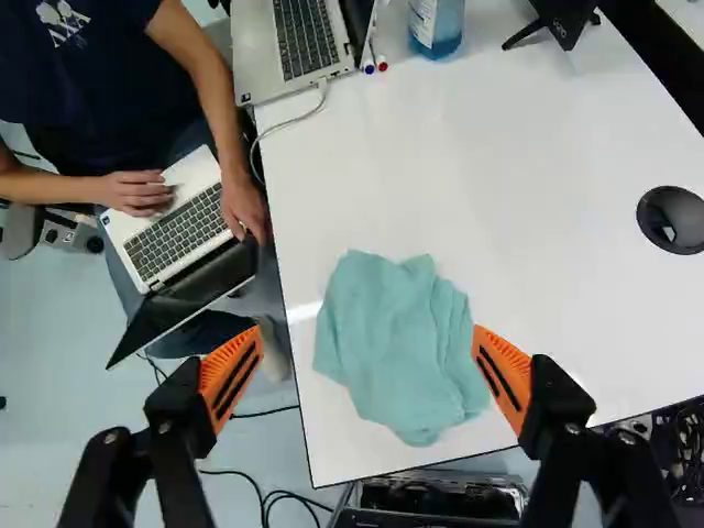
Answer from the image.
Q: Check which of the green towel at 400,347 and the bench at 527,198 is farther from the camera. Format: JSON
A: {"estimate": "bench"}
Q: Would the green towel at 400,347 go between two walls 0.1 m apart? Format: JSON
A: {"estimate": false}
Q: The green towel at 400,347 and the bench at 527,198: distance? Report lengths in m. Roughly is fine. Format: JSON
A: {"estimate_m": 0.25}
